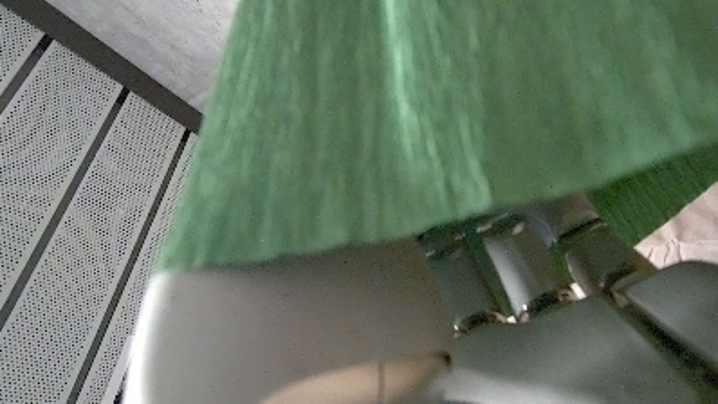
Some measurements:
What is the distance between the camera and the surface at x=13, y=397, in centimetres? about 101.5 cm
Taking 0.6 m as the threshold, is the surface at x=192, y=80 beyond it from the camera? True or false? true
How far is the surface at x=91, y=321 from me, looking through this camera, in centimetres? about 115.2 cm
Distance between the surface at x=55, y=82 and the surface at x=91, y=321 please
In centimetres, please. about 59.7 cm
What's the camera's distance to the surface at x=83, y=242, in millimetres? about 1177 mm
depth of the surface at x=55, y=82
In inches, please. about 47.8 in
